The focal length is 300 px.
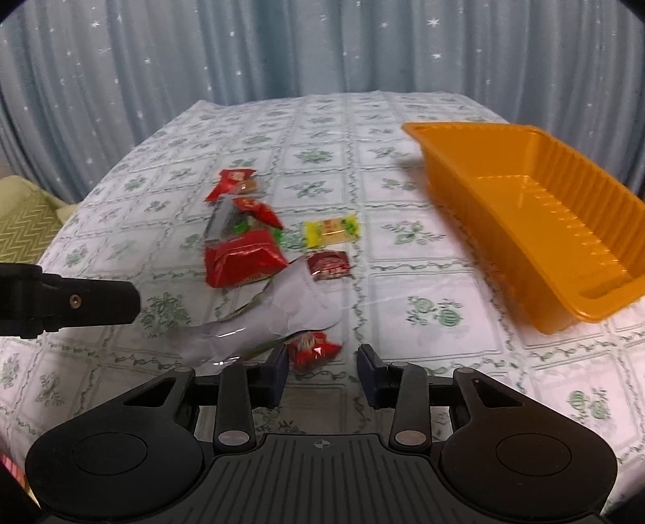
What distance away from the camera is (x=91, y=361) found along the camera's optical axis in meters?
0.189

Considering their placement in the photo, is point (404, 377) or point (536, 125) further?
point (536, 125)

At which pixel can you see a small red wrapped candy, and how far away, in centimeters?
(313, 349), 17.5 centimeters

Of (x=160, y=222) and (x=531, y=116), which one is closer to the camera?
(x=160, y=222)

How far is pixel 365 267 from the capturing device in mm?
231

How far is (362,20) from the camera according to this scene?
0.570 meters

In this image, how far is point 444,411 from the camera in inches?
5.38

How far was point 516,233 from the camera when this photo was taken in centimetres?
14.9

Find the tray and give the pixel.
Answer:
[524,226]

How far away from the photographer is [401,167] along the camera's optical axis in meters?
0.345

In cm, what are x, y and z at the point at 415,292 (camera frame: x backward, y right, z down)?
(-20.9, 6.7, 0.9)

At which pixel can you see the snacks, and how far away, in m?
[258,250], 0.218 m

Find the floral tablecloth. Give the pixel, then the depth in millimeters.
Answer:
(403, 290), 211 millimeters

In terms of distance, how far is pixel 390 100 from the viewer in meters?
0.593

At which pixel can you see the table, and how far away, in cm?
(442, 422), 13.3 cm

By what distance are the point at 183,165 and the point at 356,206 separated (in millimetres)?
312

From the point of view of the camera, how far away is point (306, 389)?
16.8 cm

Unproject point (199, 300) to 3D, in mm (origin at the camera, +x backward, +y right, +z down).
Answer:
(-225, -97, 17)

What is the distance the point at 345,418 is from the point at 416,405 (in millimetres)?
94

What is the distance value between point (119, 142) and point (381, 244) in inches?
41.36

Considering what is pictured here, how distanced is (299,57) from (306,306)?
757 mm

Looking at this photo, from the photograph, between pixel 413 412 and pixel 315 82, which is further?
pixel 315 82
